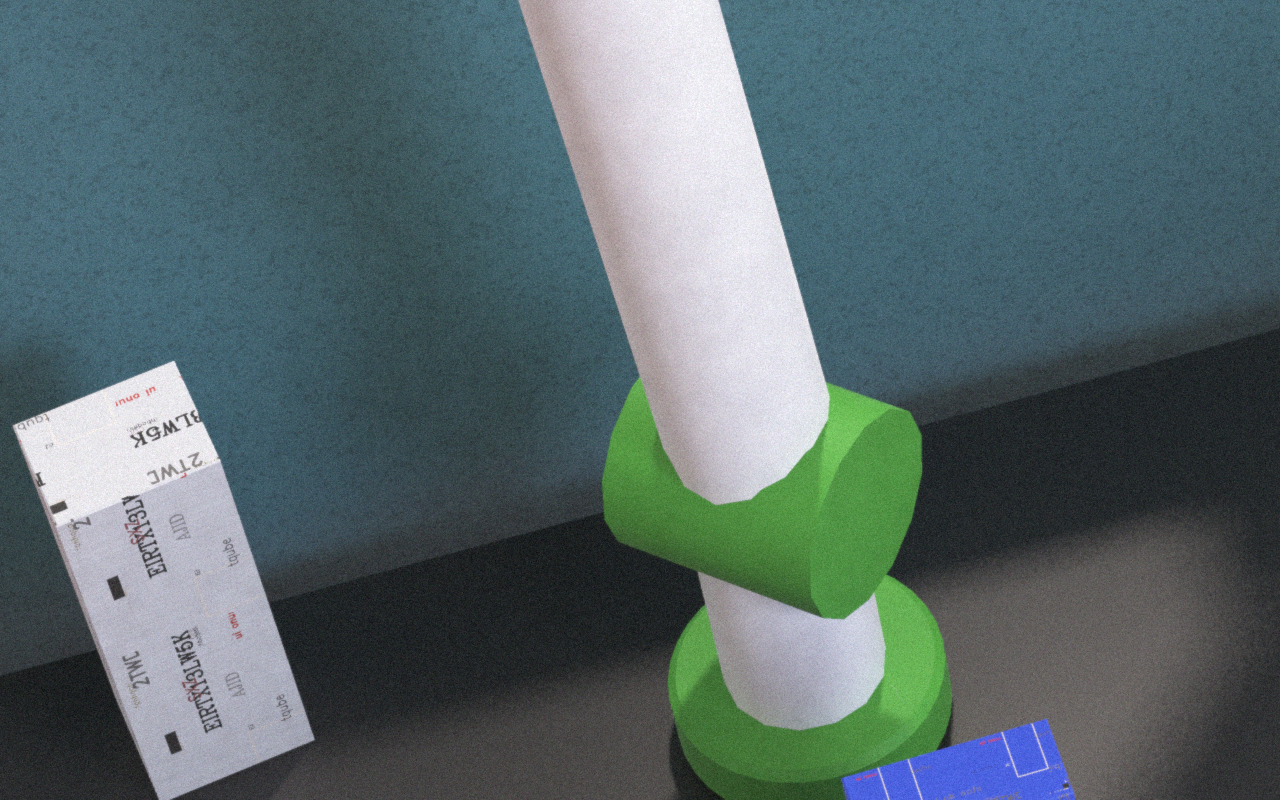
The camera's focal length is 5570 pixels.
* **the box at pixel (165,580) z distance from camera:** 2.41 m
* **the spot at pixel (694,471) z distance from camera:** 2.31 m
* **the spot at pixel (794,256) z distance from camera:** 2.55 m
* **the spot at pixel (889,713) z distance from camera:** 2.43 m
* **the spot at pixel (491,117) z distance from camera:** 2.45 m
* **the spot at pixel (139,559) z distance from camera:** 2.39 m
